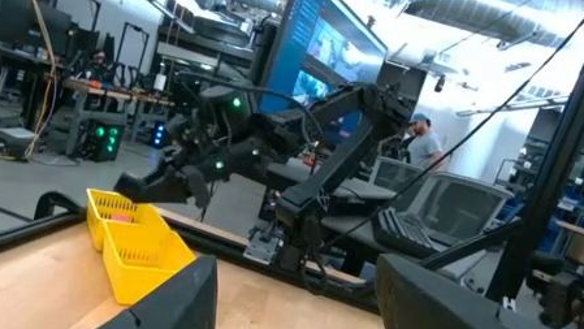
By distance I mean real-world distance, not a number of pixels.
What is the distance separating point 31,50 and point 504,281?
4530 mm

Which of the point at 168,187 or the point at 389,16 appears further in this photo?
the point at 389,16

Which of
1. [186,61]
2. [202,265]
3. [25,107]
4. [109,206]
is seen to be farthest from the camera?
[186,61]

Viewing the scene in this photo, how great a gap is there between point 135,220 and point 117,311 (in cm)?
28.6

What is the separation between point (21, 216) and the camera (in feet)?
8.59

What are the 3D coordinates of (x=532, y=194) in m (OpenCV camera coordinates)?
(0.393, 0.051, 0.722)

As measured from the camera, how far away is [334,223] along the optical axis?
3.583 feet

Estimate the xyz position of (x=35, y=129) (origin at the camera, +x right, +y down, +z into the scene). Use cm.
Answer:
(-275.2, -38.2, 431.7)

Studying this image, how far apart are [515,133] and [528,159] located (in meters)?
0.31

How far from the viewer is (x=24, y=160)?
3.89m

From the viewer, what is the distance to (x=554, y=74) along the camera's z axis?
4.49 metres

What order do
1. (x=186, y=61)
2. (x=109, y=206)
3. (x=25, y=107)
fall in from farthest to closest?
1. (x=186, y=61)
2. (x=25, y=107)
3. (x=109, y=206)

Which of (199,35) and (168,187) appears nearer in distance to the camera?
(168,187)

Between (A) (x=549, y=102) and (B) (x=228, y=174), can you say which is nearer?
(B) (x=228, y=174)

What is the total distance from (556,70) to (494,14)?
0.82 metres

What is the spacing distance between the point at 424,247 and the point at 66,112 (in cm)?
451.8

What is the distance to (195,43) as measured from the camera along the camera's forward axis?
5498 millimetres

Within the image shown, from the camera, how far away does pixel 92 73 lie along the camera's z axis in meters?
4.38

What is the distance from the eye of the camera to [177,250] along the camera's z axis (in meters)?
0.60

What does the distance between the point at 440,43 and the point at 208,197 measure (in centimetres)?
503.7

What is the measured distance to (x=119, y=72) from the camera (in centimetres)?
497.3

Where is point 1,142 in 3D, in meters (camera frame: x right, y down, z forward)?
(-2.875, -0.226, 3.940)

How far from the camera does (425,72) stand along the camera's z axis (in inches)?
202.40
